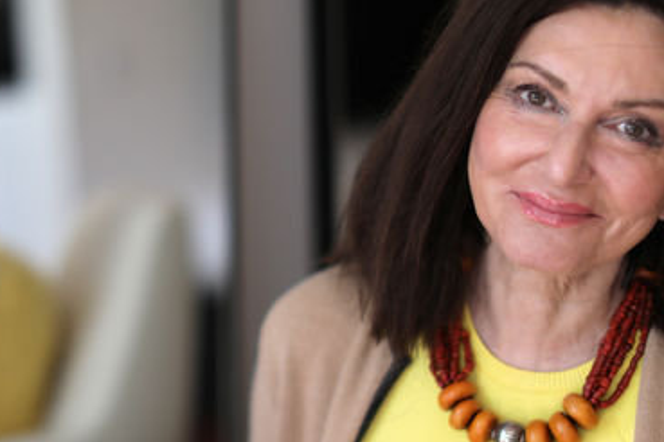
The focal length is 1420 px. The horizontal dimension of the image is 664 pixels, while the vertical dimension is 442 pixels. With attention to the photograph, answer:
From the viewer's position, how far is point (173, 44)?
3.59 m

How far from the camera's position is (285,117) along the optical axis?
1556 mm

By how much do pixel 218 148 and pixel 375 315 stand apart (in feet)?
8.21

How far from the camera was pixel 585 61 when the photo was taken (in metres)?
0.95

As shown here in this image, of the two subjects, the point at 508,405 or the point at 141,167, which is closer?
the point at 508,405

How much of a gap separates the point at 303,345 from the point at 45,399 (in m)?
0.96

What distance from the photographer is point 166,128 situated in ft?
11.8

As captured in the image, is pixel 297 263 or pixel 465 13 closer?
pixel 465 13

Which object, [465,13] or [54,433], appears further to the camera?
[54,433]

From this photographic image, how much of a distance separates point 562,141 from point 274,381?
313mm

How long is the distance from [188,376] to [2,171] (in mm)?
2249

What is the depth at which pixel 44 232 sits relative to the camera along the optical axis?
394cm

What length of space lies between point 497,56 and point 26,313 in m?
1.12

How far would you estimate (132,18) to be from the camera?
3670mm

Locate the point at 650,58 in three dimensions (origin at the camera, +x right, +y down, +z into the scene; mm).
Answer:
(207, -106, 952)

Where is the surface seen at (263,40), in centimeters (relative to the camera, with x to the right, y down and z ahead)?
(-7, -20, 155)

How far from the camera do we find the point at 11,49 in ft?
14.1

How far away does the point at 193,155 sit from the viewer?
353 centimetres

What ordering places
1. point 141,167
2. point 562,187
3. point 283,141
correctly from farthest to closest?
point 141,167 > point 283,141 > point 562,187

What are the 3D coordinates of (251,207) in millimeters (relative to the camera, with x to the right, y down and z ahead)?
(-89, -15, 1571)

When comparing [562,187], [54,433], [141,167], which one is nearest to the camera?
[562,187]

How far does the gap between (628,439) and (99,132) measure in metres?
2.92

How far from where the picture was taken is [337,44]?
5.13ft
